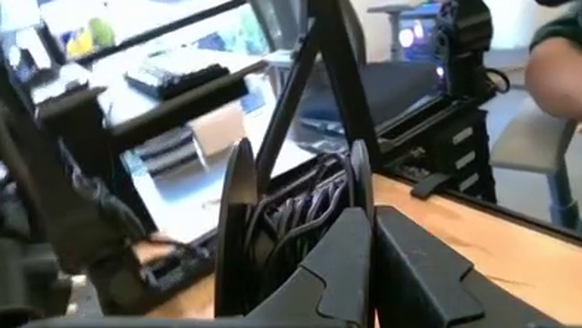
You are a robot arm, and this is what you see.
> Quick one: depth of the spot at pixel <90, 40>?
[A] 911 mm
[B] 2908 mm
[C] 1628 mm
B
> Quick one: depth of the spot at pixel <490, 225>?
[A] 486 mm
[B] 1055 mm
A
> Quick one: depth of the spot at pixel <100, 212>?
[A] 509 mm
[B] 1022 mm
A
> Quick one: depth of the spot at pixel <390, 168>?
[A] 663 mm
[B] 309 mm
A
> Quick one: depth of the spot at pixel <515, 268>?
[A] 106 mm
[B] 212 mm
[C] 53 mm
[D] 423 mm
D
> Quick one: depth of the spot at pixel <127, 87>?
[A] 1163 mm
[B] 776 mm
A
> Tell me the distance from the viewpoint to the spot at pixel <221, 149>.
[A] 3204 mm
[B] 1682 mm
A
